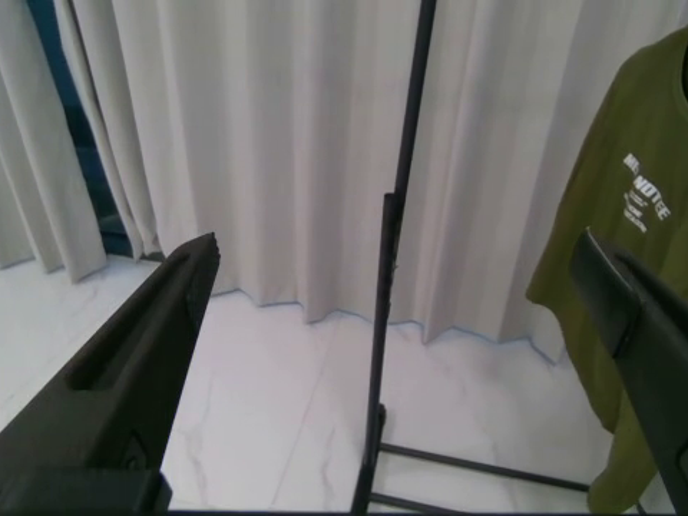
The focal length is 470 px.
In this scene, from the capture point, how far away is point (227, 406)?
1.307 m

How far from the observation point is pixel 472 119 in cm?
125.1

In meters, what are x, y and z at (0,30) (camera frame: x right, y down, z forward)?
(-1.008, -0.669, 1.386)

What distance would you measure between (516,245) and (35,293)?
1.660 metres

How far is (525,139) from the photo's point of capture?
124.8 cm

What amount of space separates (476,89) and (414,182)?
1.019 ft

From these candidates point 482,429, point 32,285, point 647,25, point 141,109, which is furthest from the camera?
point 32,285

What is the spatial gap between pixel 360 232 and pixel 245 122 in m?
0.492

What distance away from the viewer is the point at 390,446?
3.941 ft

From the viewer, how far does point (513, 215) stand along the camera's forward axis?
53.31 inches

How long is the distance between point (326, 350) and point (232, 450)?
17.36 inches

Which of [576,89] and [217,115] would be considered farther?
[217,115]

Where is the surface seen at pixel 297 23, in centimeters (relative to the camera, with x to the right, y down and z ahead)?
(-12.2, -62.1, 123.3)

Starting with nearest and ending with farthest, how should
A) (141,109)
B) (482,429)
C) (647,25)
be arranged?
(647,25) → (482,429) → (141,109)

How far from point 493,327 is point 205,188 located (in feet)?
3.452

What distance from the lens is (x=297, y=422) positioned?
1.270 metres

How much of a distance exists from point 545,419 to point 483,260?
0.500 metres

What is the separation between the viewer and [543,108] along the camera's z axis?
1192 millimetres

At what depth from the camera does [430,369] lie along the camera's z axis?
1.467m

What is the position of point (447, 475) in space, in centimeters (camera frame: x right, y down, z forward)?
(26.0, 54.2, 114.6)

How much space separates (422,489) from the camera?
1.114 meters

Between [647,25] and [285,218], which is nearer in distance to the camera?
[647,25]
